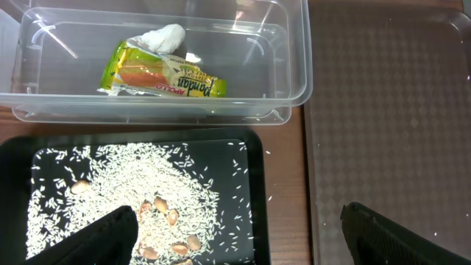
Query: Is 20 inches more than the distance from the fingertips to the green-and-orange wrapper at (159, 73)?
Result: Yes.
